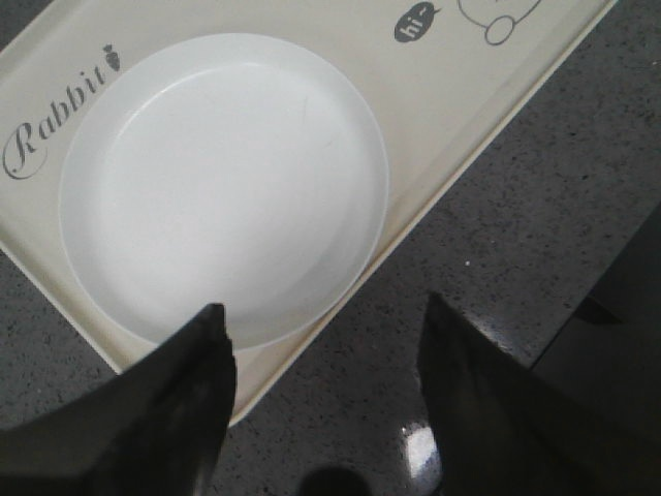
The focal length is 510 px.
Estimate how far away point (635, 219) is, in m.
0.276
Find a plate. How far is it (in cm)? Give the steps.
Location: (225, 169)
Edges: (62, 178), (385, 201)
Size in pixels = sqrt((385 - 62)^2 + (201 - 178)^2) = 324 px
Actual size: about 18.4 cm
Distance = focal length * actual size / size in pixels = 510 * 18.4 / 324 = 29.0 cm
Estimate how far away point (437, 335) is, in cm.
11.1
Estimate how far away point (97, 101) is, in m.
0.298
